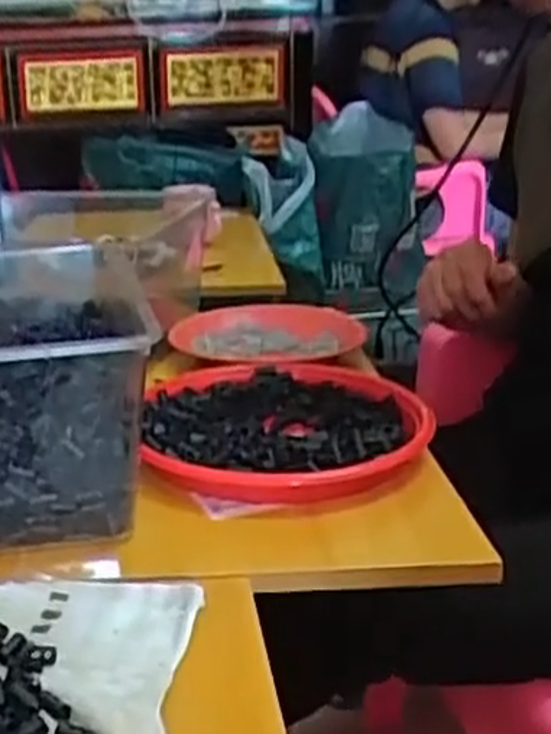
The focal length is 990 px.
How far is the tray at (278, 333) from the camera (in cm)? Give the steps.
Edges: (166, 333), (367, 333)
Real size ≈ 21.5 cm
Size in the image = 367 - 166 = 201 px
Depth = focal length · real size / size in the image = 990 · 21.5 / 201 = 105.9 cm
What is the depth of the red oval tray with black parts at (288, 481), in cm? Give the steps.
Edges: (141, 440), (434, 432)
Real size ≈ 24.1 cm
Size in the image = √((434 - 141)² + (440 - 432)²) = 293 px
Depth = focal length · real size / size in the image = 990 · 24.1 / 293 = 81.4 cm
